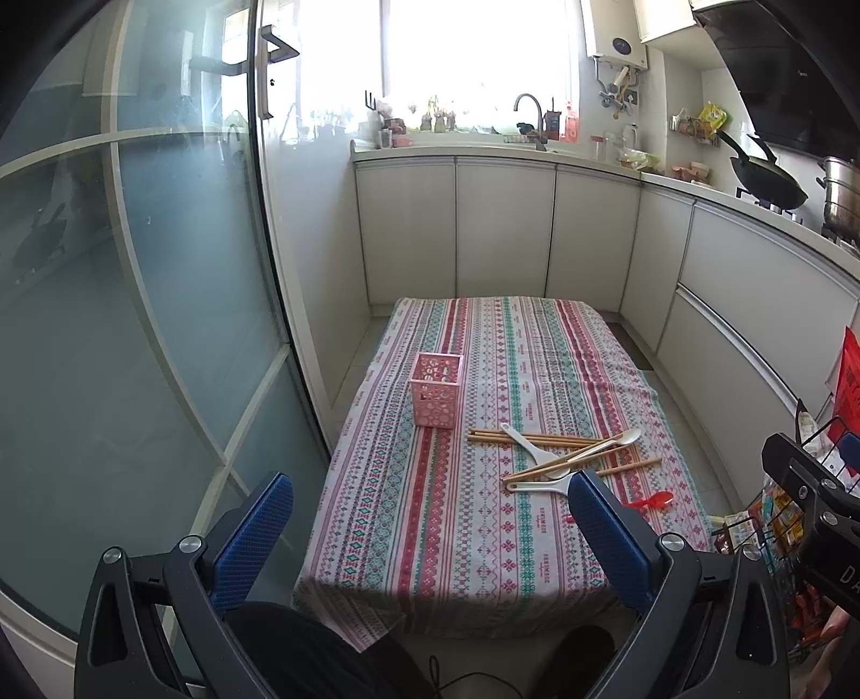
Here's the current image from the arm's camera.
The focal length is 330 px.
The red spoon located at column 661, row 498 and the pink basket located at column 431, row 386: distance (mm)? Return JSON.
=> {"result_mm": 406}
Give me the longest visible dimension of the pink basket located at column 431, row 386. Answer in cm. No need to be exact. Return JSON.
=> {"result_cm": 12}
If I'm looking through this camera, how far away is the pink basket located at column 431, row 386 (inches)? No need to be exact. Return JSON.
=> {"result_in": 19}
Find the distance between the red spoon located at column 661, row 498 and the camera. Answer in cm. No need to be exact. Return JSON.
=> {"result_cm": 40}
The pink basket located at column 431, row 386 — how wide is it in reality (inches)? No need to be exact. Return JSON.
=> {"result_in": 3}
